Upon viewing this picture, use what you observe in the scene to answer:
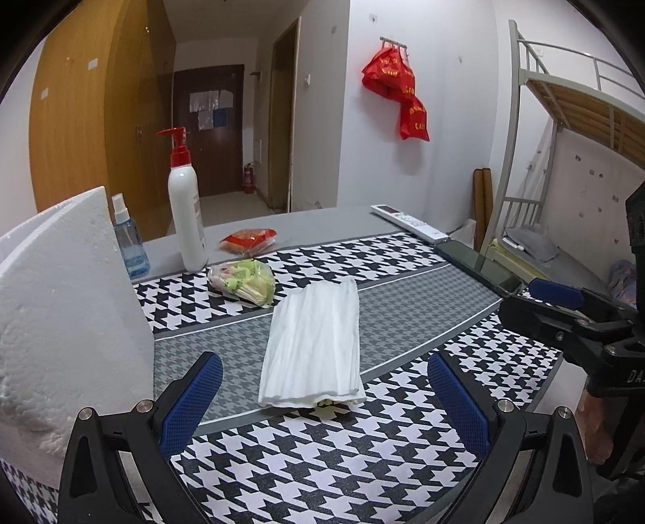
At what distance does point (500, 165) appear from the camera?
1697mm

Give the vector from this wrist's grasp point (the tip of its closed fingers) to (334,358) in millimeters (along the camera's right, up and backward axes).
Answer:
(8, -23, -45)

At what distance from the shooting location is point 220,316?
0.830 ft

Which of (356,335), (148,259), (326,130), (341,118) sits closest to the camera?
(356,335)

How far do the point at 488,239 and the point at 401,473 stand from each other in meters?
1.439

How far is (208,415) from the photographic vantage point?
0.517 ft

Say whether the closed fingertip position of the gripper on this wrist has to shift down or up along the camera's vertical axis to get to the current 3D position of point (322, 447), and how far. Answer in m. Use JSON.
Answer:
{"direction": "down", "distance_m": 0.083}

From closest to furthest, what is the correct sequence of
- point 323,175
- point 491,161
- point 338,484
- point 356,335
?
point 338,484, point 356,335, point 323,175, point 491,161

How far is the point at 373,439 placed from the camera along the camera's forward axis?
0.152 m

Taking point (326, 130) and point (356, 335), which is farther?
point (326, 130)

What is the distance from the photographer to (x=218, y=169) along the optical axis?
3.223m

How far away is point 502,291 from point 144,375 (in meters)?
0.444

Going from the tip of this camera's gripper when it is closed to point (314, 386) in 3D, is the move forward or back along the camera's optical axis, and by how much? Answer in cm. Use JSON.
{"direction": "forward", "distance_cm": 2.8}

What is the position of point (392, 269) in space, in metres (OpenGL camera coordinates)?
(0.099, 0.016, -0.350)

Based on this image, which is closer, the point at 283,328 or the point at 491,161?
the point at 283,328

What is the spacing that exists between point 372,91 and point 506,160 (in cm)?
82.6

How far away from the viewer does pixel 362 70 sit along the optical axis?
96.4 cm

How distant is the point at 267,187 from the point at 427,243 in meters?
2.742

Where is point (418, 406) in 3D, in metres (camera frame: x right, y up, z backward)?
(0.077, -0.103, -0.174)

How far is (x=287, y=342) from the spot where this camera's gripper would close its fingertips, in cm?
7.6

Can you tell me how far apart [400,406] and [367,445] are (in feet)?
0.143

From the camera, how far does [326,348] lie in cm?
18.4

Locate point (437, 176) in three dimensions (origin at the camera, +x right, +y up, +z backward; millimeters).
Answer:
(847, 782, -1609)

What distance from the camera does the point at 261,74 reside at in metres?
2.280

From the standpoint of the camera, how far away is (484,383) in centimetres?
18.6

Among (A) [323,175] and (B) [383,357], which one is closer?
(B) [383,357]

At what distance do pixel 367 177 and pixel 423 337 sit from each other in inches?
52.82
